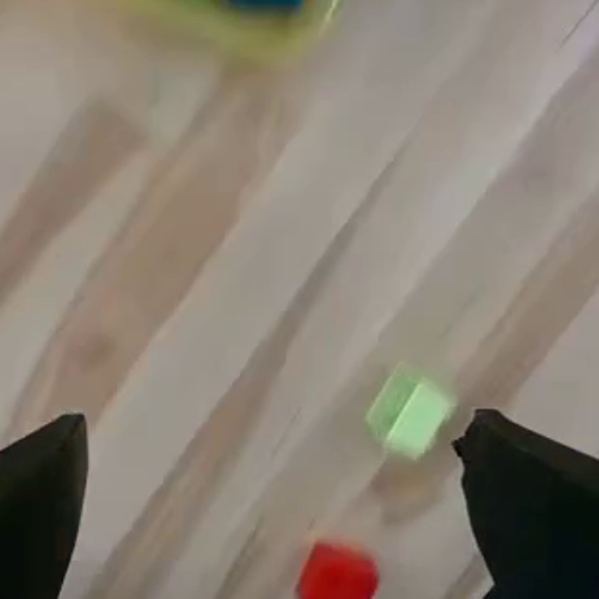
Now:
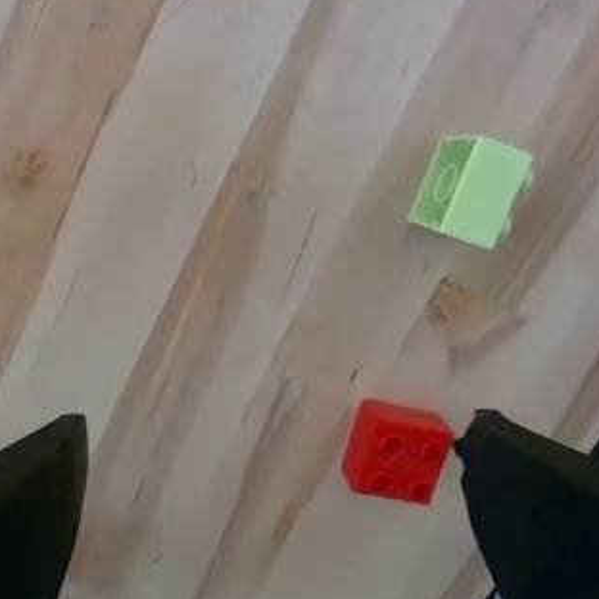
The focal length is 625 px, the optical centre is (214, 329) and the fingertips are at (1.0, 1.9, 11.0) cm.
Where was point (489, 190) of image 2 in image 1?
[421, 420]
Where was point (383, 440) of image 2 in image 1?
[328, 573]
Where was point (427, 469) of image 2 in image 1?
[359, 598]
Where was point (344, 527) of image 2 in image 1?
out of view
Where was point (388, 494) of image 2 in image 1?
out of view
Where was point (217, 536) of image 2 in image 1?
out of view
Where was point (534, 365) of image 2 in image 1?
[446, 530]
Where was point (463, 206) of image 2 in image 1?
[403, 428]
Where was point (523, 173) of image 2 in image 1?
[443, 414]
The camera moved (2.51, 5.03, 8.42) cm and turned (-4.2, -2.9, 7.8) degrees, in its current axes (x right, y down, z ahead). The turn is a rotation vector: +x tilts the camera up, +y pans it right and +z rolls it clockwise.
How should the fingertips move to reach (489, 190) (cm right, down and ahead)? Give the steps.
Same point in image 1: (421, 420)
Lens distortion: small
Corrected for the turn = (421, 420) rotated by (4.2, 2.9, -7.8) degrees = (463, 344)
Disparity in y = 344 - 190 = 154 px
Pixels from centre = 344 - 329 = 15 px
Depth = (focal length × move down - pixels from centre × move ahead) / disparity = (625 × 5.03 - 15 × 8.42) / 154 = (3143.75 - 126.3) / 154 = 3017.45 / 154 = 19.6 cm
Right of the camera = (x - centre x) × depth / focal length = (489 - 214) × 19.6 / 625 = 8.6 cm
Down from the camera = (y - centre y) × depth / focal length = (190 - 329) × 19.6 / 625 = -4.4 cm
From the fingertips = (right, down, depth) - fingertips = (8.6, -4.4, 19.6) - (1.0, 1.9, 11.0) = (7.6, -6.3, 8.6) cm
Between the fingers? no
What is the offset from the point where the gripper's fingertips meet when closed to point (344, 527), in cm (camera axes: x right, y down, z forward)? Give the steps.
Same point in image 1: out of view, so can't triangulate
Estimated depth ≈ 26.2 cm
Right of the camera = (x - centre x) × depth / focal length = (344 - 214) × 26.2 / 625 = 5.4 cm
Down from the camera = (y - centre y) × depth / focal length = (527 - 329) × 26.2 / 625 = 8.3 cm
From the fingertips = (right, down, depth) - fingertips = (5.4, 8.3, 26.2) - (1.0, 1.9, 11.0) = (4.4, 6.4, 15.2) cm
Between the fingers? no
